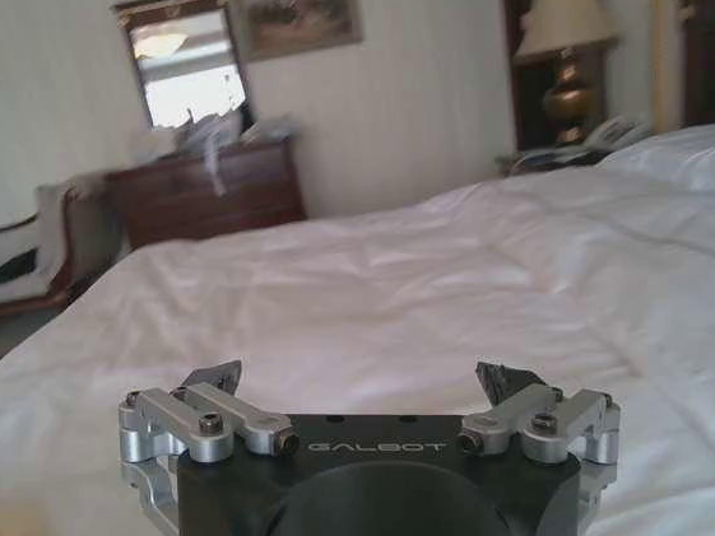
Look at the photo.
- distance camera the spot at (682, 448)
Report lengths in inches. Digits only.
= 17.7
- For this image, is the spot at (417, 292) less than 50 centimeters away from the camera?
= no
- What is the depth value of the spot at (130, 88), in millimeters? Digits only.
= 3337
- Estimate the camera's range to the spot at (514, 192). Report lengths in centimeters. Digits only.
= 134.4
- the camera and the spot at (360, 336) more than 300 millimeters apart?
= yes
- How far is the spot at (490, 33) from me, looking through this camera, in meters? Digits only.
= 3.462
